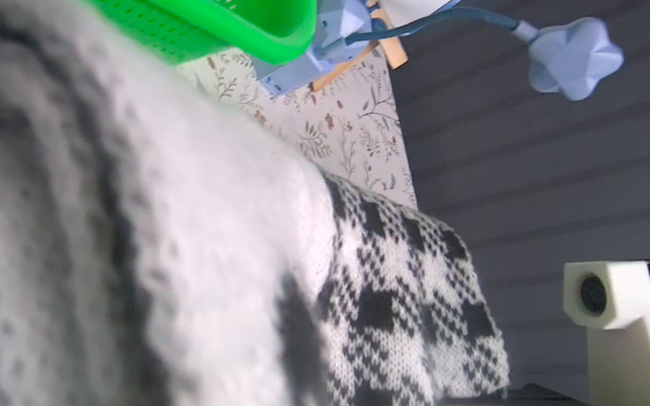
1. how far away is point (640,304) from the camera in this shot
257 mm
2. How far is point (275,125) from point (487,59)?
397 mm
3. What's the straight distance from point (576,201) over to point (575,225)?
29 mm
